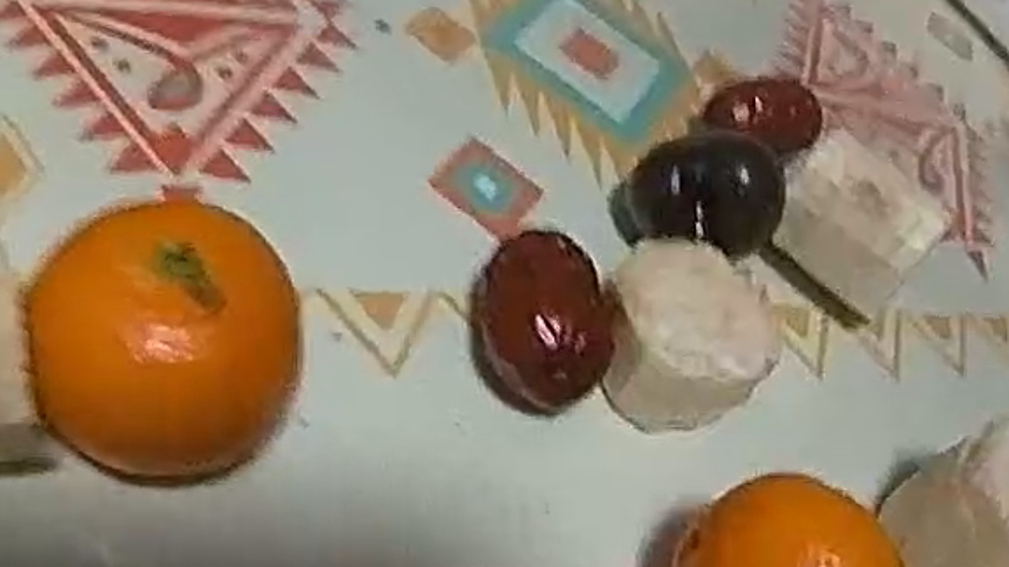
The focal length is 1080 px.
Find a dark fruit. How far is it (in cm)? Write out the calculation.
Pixel: (700, 186)
Edge pixels: (630, 173), (783, 205)
Size in the image = √((783 - 630)² + (205 - 173)²) = 156 px
True size ≈ 2.9 cm
Distance = focal length × true size / size in the image = 1080 × 2.9 / 156 = 20.1 cm
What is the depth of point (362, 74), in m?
0.210
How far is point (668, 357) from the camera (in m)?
0.163
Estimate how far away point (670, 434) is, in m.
0.178
